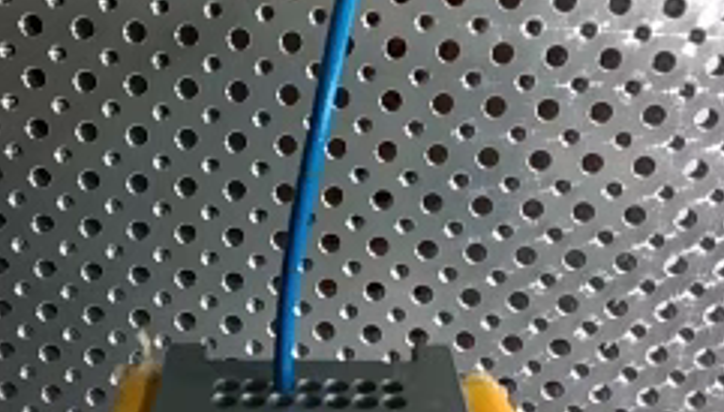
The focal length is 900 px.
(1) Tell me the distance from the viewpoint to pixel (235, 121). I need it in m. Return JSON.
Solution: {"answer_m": 0.358}
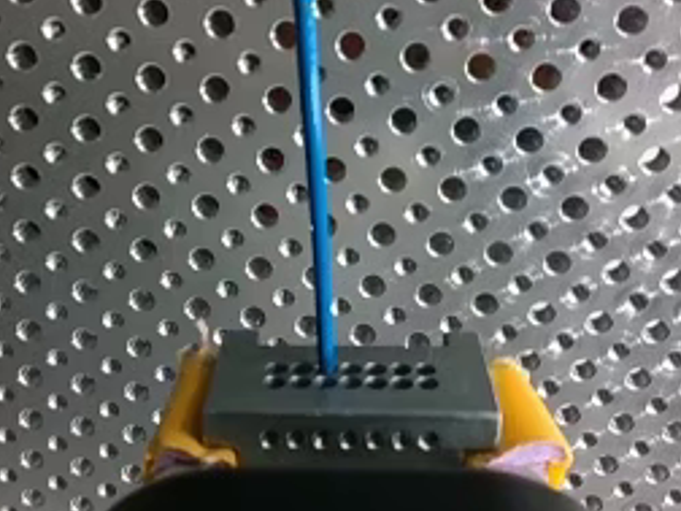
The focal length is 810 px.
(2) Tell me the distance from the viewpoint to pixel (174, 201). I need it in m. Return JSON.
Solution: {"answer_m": 0.273}
